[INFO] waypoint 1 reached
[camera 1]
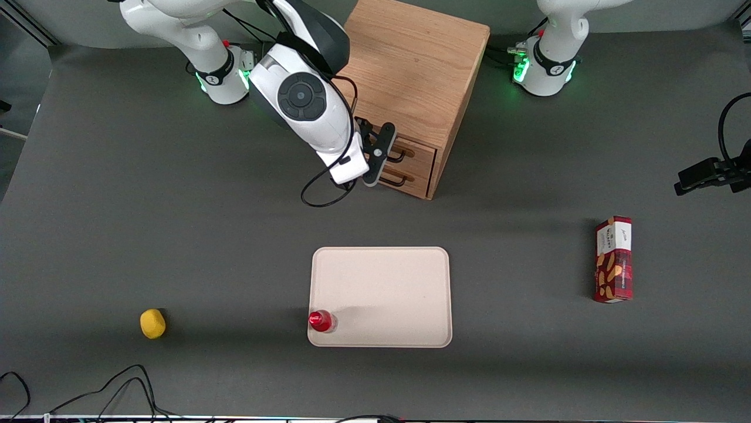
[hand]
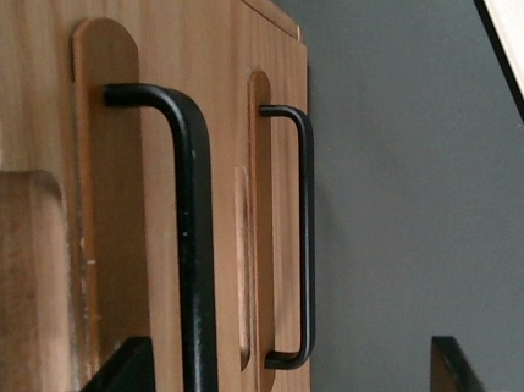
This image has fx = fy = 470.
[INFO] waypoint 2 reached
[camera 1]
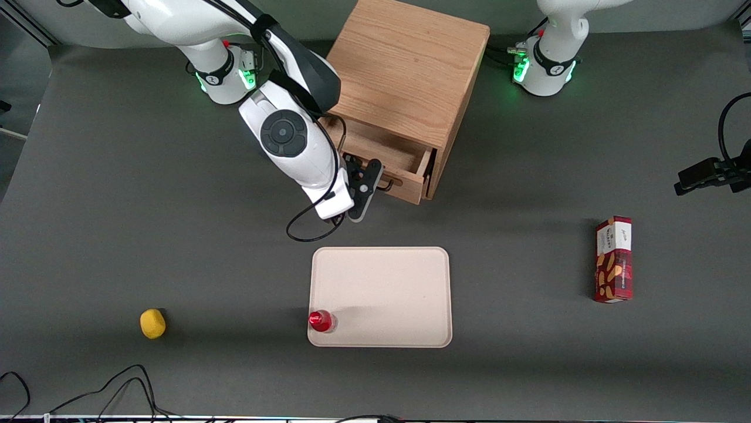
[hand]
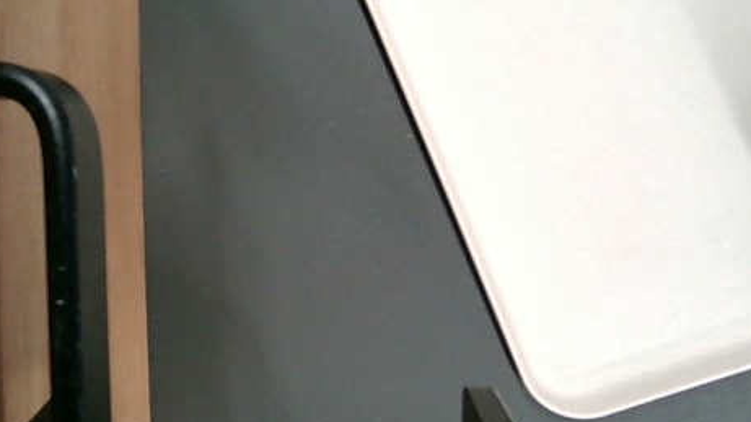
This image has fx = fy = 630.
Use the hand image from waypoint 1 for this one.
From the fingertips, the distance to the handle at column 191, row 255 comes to 4.3 cm.
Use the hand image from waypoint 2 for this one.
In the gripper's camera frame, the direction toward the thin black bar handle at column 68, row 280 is up.
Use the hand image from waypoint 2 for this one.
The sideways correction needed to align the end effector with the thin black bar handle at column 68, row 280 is 3.6 cm left.
